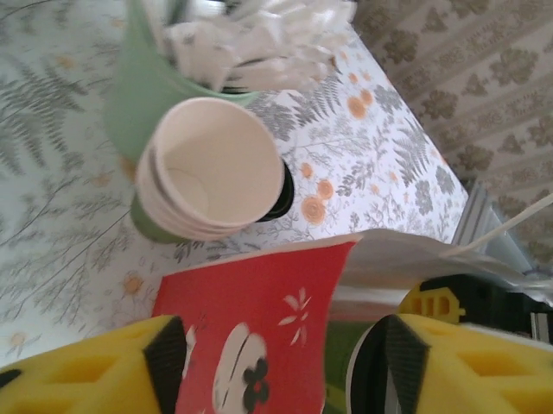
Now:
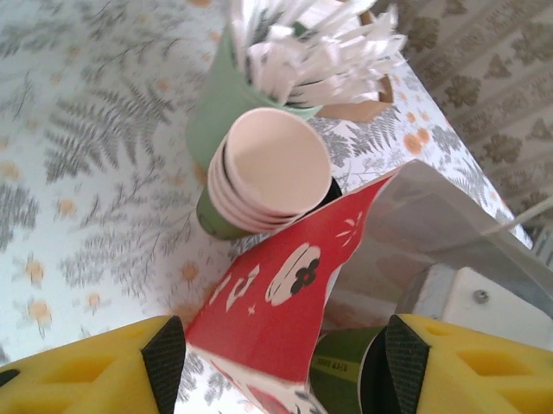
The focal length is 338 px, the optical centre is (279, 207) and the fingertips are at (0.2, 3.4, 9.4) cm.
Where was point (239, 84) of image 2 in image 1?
[162, 68]
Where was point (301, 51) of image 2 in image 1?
[236, 32]
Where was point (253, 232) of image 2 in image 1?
[199, 240]
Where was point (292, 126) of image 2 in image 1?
[232, 116]
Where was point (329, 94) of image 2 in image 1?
[273, 80]
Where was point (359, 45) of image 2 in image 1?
[302, 17]
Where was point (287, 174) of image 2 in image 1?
[230, 169]
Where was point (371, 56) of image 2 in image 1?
[317, 30]
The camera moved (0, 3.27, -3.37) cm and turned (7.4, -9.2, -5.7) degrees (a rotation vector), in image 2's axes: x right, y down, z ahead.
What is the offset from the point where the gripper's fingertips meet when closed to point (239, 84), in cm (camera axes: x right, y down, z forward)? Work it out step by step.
Match in image 1: (162, 68)
Lens distortion: small
With the camera's turn undone = (162, 68) rotated by (-7.4, 9.2, 5.7) degrees = (235, 113)
Shift in y = 113 - 84 = 29 px
Pixels from centre = 113 - 207 = -94 px
Depth = (focal length * move down - pixels from centre * move ahead) / shift = (338 * 3.27 - (-94) * (-3.37)) / 29 = (1105.26 - 316.78) / 29 = 788.48 / 29 = 27.2 cm
Right of the camera = (x - centre x) * depth / focal length = (239 - 279) * 27.2 / 338 = -3.2 cm
Down from the camera = (y - centre y) * depth / focal length = (84 - 207) * 27.2 / 338 = -9.9 cm
Offset = (right, down, depth) - fingertips = (-3.2, -9.9, 27.2) - (0.2, 3.4, 9.4) = (-3.4, -13.3, 17.8) cm
Between the fingers? no
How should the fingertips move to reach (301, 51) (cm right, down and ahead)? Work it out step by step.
Match in image 1: (236, 32)
Lens distortion: small
With the camera's turn undone = (236, 32) rotated by (-7.4, 9.2, 5.7) degrees = (306, 84)
Shift in y = 84 - 51 = 33 px
Pixels from centre = 84 - 207 = -123 px
Depth = (focal length * move down - pixels from centre * move ahead) / shift = (338 * 3.27 - (-123) * (-3.37)) / 33 = (1105.26 - 414.51) / 33 = 690.75 / 33 = 20.9 cm
Right of the camera ≈ 1.4 cm
Down from the camera ≈ -9.8 cm
Offset = (right, down, depth) - fingertips = (1.4, -9.8, 20.9) - (0.2, 3.4, 9.4) = (1.2, -13.2, 11.5) cm
Between the fingers? no
